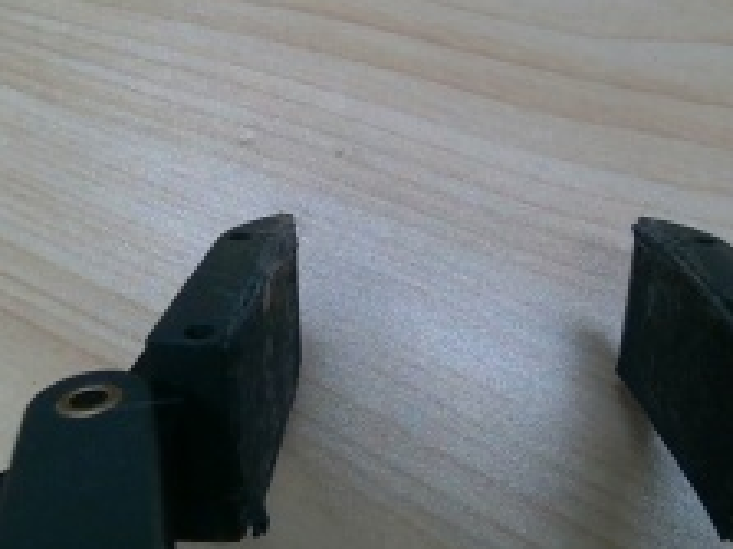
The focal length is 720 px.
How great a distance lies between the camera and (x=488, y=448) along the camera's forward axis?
4.05 inches

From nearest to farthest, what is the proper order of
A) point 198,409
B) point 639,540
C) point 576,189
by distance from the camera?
point 198,409, point 639,540, point 576,189

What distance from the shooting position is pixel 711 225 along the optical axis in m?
0.119

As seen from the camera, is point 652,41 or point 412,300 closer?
point 412,300

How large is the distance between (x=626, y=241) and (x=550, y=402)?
32 millimetres

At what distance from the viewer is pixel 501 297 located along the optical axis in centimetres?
11.4

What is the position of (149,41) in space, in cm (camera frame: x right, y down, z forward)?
(-4.2, -4.6, 14.1)

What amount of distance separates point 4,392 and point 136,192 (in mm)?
38

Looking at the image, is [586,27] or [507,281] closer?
[507,281]

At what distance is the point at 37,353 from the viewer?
0.111m

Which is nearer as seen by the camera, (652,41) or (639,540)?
(639,540)

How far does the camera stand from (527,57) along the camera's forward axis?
0.138 meters

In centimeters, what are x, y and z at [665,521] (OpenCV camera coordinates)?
(4.2, 3.4, 9.8)

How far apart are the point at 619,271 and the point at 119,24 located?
4.21 inches

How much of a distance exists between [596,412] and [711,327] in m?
0.038

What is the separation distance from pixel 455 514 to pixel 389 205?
51 mm

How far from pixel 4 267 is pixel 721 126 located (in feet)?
0.420

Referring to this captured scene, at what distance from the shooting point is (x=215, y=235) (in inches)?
4.81

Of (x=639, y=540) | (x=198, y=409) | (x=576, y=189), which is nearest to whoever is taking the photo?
(x=198, y=409)

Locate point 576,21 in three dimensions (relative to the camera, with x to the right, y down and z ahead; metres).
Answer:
(0.043, -0.052, 0.143)

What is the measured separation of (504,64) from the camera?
13.7cm

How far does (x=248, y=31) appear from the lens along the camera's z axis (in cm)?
14.2

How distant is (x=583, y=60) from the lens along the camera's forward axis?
0.451 feet
